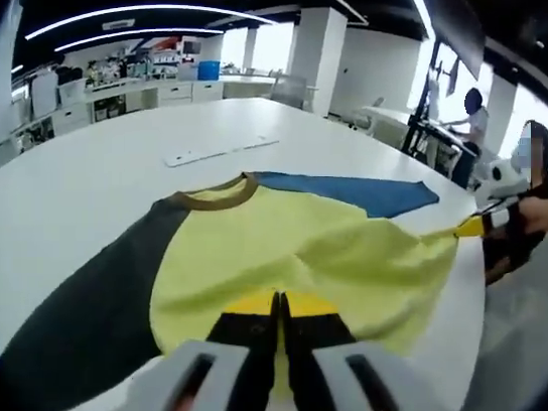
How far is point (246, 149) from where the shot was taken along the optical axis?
0.48m

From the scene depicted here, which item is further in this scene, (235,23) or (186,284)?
(235,23)

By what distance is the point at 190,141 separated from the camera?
0.48 meters

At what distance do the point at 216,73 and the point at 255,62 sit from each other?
4459 mm

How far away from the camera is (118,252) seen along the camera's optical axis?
19.5 cm

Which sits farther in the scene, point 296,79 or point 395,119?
point 296,79

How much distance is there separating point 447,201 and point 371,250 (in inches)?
16.67

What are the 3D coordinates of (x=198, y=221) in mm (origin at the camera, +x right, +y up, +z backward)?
(-96, -20, -261)

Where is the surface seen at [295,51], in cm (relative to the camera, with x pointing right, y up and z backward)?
(46.6, 342.0, -381.6)

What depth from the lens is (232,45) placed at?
18.008 ft

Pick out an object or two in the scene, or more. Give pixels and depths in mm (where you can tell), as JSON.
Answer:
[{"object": "dark sleeve", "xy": [78, 319]}, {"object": "white table", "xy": [78, 178]}, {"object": "garment", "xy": [279, 259], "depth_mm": 222}]

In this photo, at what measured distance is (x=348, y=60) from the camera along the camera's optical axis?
4150 mm

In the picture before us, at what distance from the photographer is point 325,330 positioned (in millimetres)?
72

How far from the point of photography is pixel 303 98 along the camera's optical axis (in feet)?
8.68

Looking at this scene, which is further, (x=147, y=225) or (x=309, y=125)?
(x=309, y=125)

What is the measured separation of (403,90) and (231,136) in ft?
16.07

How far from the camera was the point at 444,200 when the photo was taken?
1.417 ft

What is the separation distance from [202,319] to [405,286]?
221 mm
